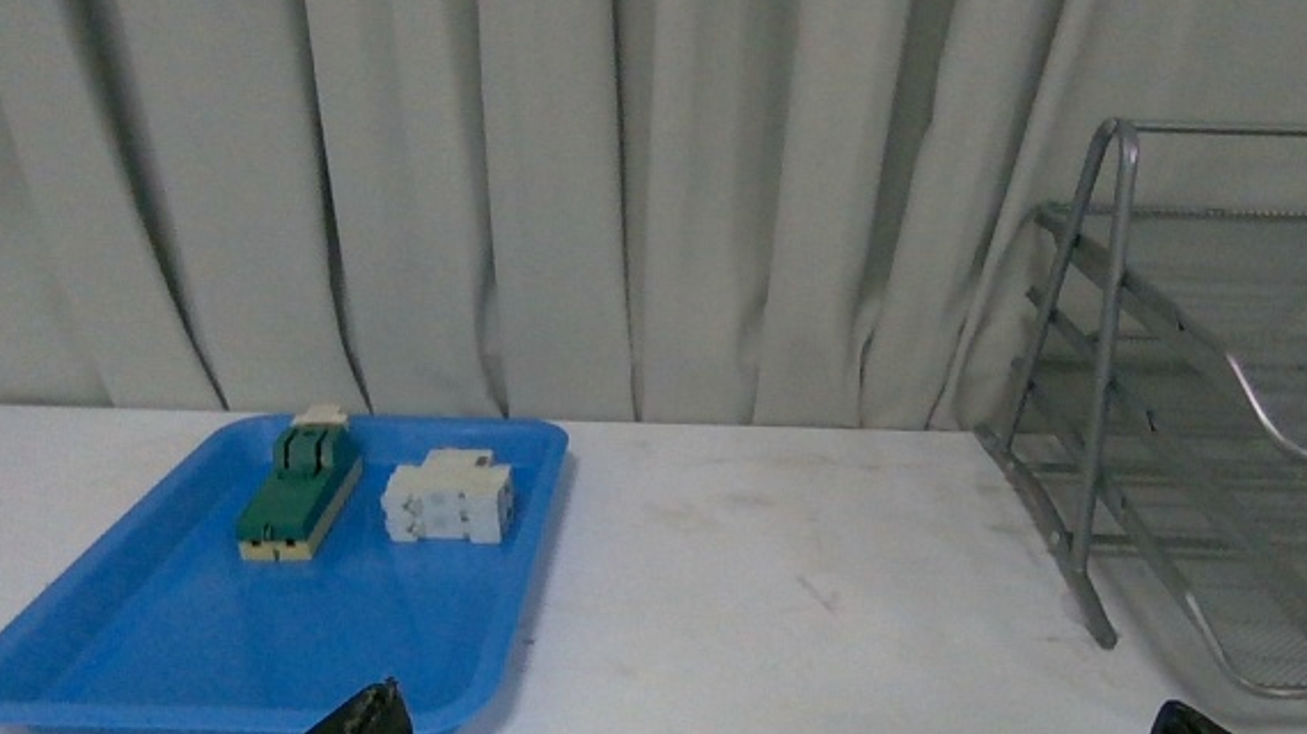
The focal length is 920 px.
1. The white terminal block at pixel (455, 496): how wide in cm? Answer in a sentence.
The span of the white terminal block at pixel (455, 496) from edge to edge is 8.2 cm.
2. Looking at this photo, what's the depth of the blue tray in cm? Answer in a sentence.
From the lens, the blue tray is about 52.0 cm away.
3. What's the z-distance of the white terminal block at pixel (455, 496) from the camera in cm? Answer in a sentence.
Looking through the camera, the white terminal block at pixel (455, 496) is about 59.1 cm away.
